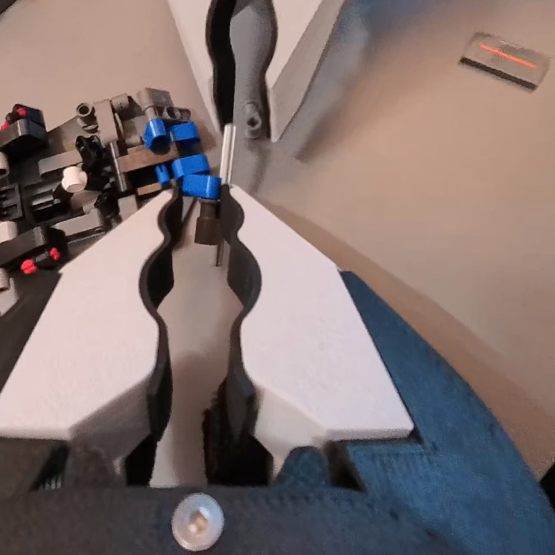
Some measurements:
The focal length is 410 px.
> How far does the camera sit from the point at column 58, row 178?
[1] 0.168 metres
[2] 0.053 metres
[3] 0.029 metres
[4] 0.094 metres
1
> How far does the camera sit from the thin grey axle at pixel column 228, row 151?
[1] 0.156 metres
[2] 0.326 metres
1
> How far does the camera sit from the dark bush at pixel column 206, row 223?
[1] 0.076 metres
[2] 0.142 metres
2
> How far does the camera sit from the point at column 184, row 364?
[1] 0.162 metres
[2] 0.804 metres
[3] 0.276 metres
[4] 0.471 metres
1
